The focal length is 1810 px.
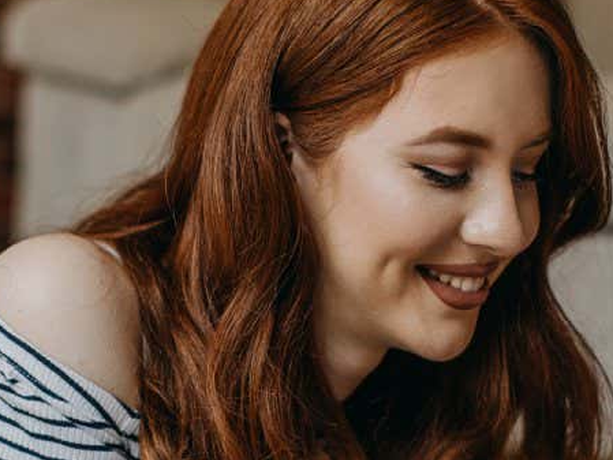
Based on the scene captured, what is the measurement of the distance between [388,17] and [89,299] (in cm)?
23

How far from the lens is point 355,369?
1.13 metres

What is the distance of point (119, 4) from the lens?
2431 millimetres

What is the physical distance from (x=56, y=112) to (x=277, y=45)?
1.51 m

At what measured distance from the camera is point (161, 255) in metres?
1.11

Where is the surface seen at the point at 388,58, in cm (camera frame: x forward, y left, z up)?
(102, -5, 10)

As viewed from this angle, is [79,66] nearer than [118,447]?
No

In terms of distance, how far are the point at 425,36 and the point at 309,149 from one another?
0.10 m

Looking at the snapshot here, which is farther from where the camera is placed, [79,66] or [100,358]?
[79,66]

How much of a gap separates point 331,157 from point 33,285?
0.61 feet

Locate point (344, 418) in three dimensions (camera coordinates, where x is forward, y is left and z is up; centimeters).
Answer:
(112, -2, -12)

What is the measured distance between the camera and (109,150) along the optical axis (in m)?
2.39

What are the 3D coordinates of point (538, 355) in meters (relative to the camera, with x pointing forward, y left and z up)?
(1.19, -0.15, -0.08)

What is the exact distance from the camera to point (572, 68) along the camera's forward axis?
3.54 ft

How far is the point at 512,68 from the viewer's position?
3.41 ft

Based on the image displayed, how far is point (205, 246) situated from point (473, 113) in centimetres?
17

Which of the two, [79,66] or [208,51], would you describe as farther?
[79,66]

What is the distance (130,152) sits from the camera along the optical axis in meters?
2.33

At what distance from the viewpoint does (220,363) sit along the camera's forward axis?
3.41 ft

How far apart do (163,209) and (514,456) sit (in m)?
0.29

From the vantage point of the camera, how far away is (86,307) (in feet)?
3.34
